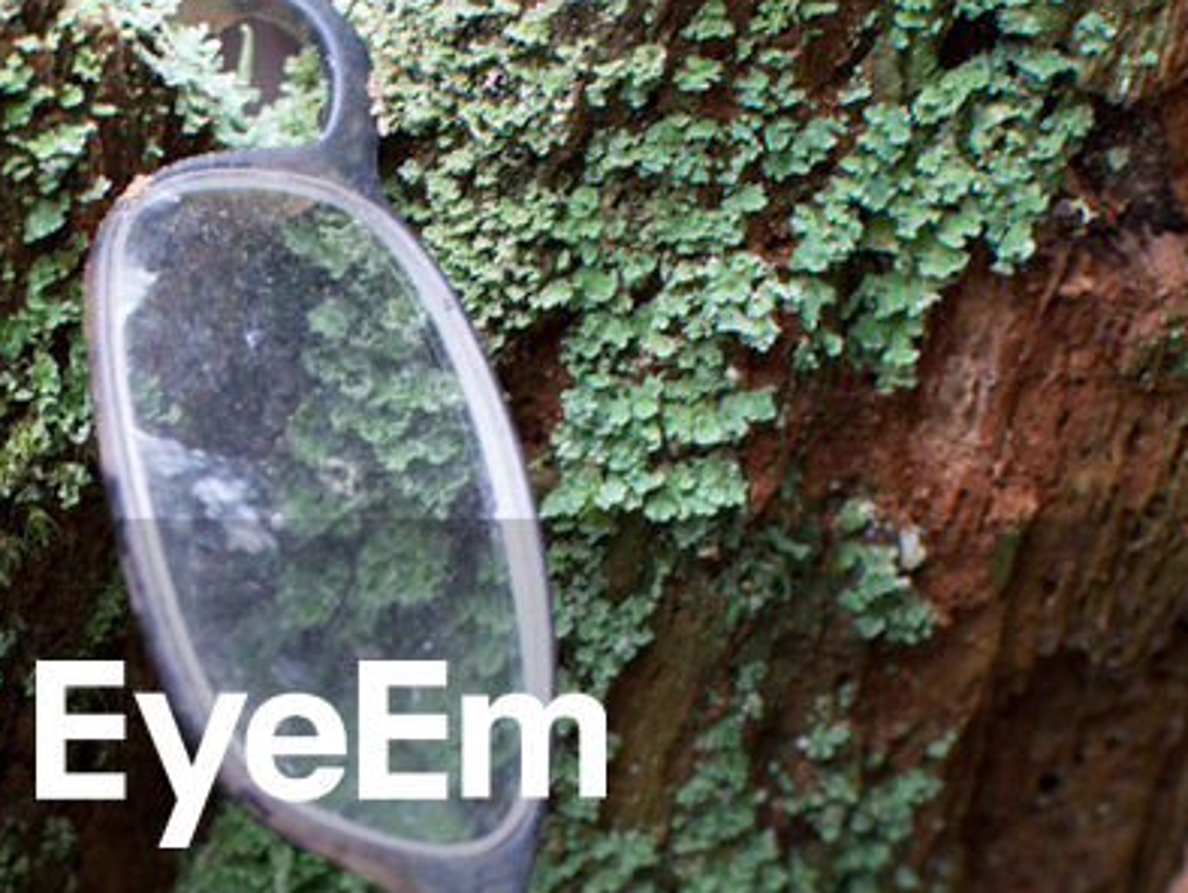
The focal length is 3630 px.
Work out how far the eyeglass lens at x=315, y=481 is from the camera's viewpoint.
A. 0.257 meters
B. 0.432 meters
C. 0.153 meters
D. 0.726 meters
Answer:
A.
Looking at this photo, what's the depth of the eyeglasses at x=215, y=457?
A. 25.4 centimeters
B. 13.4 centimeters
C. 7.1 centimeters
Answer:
A.
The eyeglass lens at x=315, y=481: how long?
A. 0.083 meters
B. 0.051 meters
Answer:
B.
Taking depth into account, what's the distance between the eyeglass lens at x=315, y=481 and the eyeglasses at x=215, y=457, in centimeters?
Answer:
0.8 centimeters
